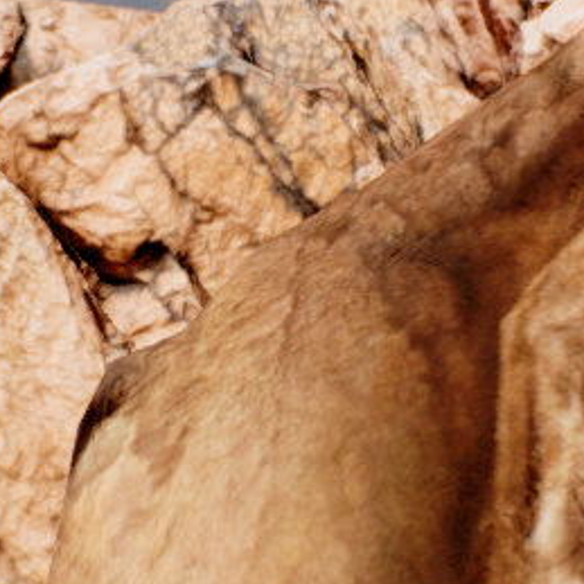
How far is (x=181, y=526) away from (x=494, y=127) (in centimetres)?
424

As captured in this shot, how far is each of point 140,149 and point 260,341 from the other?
2814 cm

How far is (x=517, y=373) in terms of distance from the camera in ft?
13.3

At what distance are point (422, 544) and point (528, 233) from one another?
2601mm

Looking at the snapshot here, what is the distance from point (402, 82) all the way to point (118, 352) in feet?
80.7

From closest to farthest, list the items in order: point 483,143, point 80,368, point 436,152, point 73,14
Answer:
point 483,143 → point 436,152 → point 80,368 → point 73,14

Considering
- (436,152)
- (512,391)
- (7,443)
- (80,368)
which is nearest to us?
(512,391)

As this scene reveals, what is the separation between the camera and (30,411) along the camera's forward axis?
26.0 m

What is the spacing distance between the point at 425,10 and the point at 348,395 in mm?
49727

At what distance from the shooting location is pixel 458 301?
4.72 metres

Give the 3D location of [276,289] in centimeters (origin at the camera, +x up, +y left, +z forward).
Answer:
(3, 13, 570)

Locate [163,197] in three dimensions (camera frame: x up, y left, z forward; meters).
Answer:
(4.22, 5.67, 31.24)

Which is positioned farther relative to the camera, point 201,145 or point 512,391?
point 201,145

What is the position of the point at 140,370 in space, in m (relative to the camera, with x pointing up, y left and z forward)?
(-0.55, 1.08, 5.11)

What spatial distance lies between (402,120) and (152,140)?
1606cm

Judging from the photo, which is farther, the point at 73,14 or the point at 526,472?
the point at 73,14

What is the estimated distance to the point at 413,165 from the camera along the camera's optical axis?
6996 mm

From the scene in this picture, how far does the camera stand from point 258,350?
4.81m

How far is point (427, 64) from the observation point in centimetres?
4785

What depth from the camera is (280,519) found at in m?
3.68

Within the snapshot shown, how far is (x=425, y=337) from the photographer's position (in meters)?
4.48

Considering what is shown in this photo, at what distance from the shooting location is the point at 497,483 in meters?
3.54

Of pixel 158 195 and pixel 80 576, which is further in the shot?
pixel 158 195
